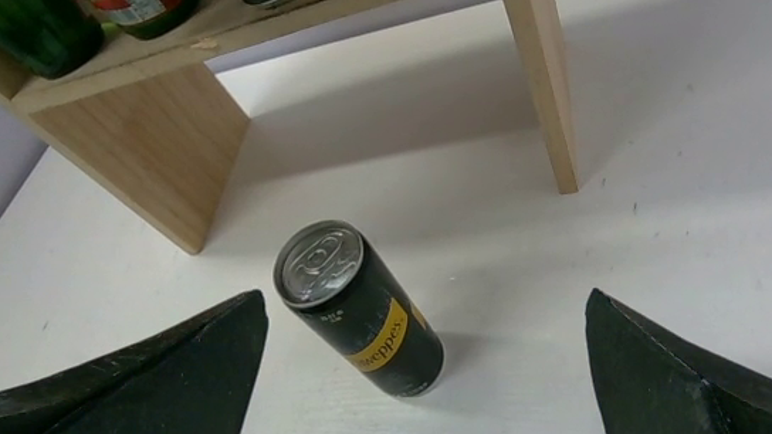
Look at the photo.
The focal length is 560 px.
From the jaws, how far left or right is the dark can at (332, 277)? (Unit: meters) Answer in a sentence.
The off-center distance of the dark can at (332, 277) from the gripper centerline is 0.054 meters to the left.
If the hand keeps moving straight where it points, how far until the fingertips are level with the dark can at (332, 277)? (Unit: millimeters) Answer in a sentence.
Projected onto the approach axis, the distance from the fingertips to the dark can at (332, 277) comes to 91 millimeters.
